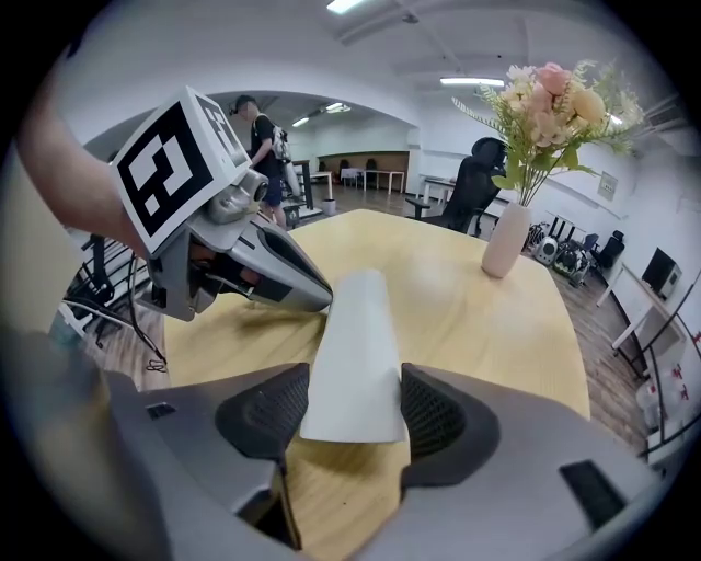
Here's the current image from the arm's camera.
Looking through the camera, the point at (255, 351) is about 5.5 inches away.
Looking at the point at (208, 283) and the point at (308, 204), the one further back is the point at (308, 204).
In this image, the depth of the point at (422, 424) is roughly 2.7 inches.
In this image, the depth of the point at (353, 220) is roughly 18.5 inches.
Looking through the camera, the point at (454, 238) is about 14.7 inches away.
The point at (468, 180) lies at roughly 33.2 inches from the camera.
